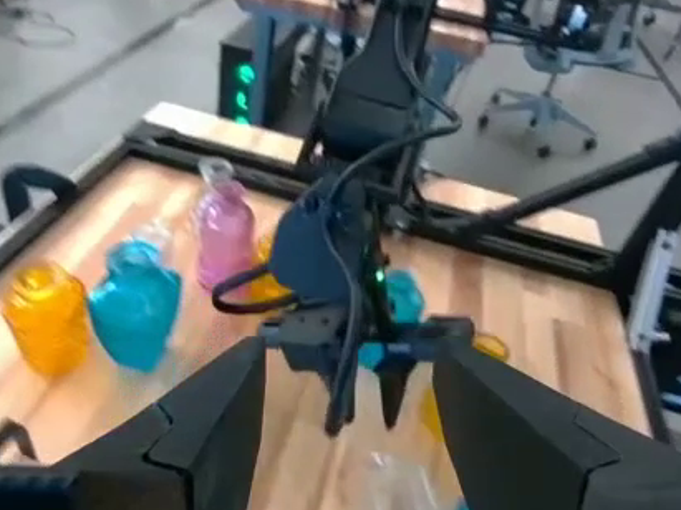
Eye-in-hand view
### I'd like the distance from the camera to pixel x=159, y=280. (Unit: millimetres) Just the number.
479

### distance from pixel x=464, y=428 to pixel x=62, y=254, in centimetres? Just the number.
63.6

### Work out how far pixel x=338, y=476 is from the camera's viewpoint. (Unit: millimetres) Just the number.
477

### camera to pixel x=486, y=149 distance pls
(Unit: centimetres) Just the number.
301.7

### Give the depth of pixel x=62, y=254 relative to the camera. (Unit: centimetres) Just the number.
61.9

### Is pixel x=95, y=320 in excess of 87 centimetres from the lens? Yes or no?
no

